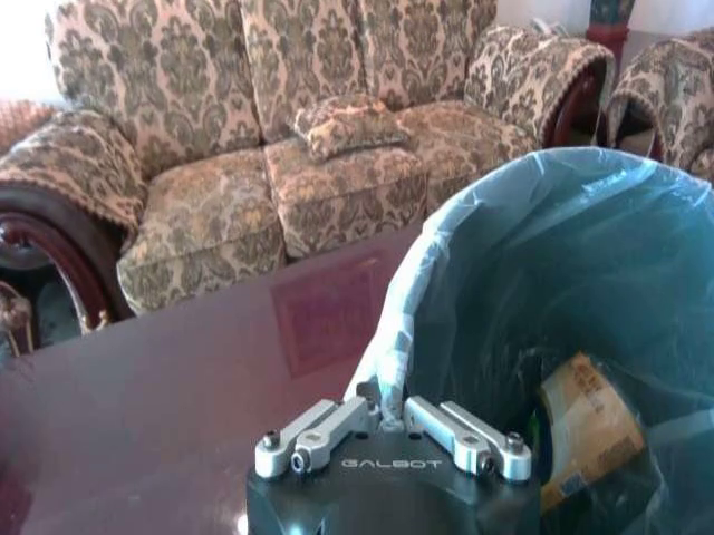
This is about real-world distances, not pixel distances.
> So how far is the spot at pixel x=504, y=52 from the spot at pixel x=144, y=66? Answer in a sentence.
distance from the spot at pixel x=504, y=52 to the spot at pixel x=144, y=66 is roughly 1.60 m
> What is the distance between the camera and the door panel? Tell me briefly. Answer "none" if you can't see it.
none
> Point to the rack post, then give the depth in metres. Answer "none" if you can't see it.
none
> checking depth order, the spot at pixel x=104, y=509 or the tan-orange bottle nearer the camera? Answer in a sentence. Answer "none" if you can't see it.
Of the tan-orange bottle and the spot at pixel x=104, y=509, the one nearer the lens is the tan-orange bottle.
